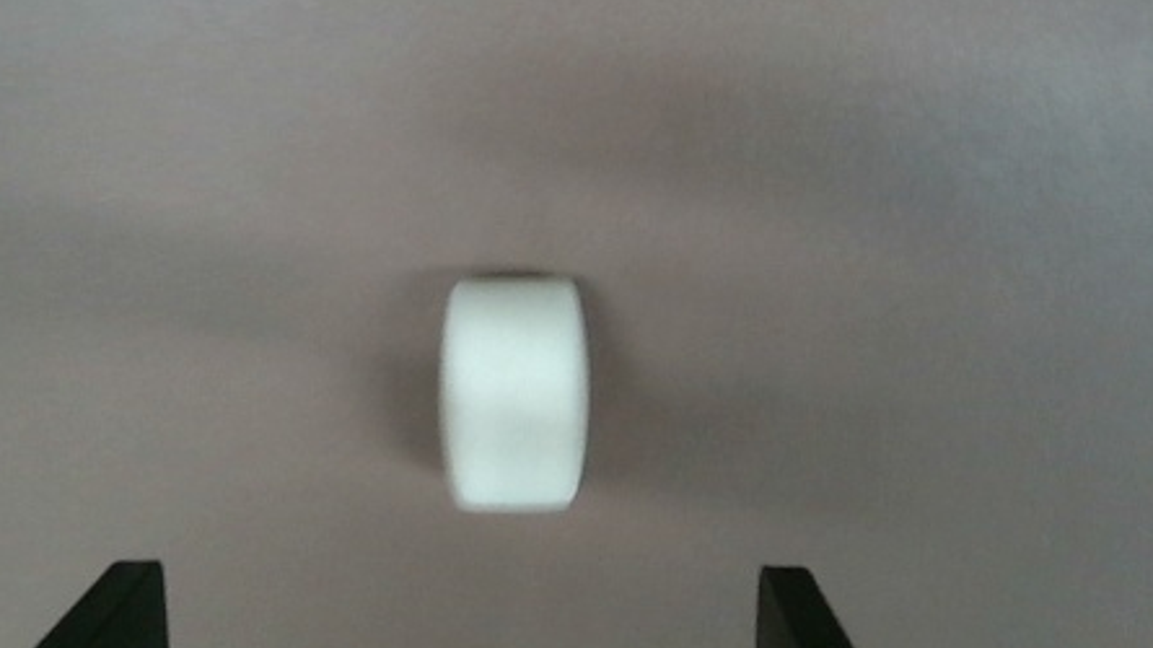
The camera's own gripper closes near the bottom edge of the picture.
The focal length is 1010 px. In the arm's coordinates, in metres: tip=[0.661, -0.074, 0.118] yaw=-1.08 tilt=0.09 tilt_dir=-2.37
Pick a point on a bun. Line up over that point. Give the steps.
Bun: pixel (516, 392)
Spot straight below the gripper: (474, 433)
Gap right in the picture ~ 0.010 m
Gap up in the picture ~ 0.010 m
Picture right, in the arm's axes = (cos(yaw), sin(yaw)) = (cos(-1.08), sin(-1.08)) = (0.471, -0.882)
Picture up, in the arm's axes = (-sin(yaw), cos(yaw)) = (0.882, 0.471)
Move = gap right * picture right + gap up * picture up = 0.010 * (0.471, -0.882) + 0.010 * (0.882, 0.471) = (0.014, -0.004) m
Target = tip + move = (0.661, -0.074) + (0.014, -0.004) = (0.675, -0.078) m
Distance to move = sqrt(0.014**2 + (-0.004)**2) = 0.015 m
Lined up before moving (within 0.02 m)? 0.015 < 0.02, so yes
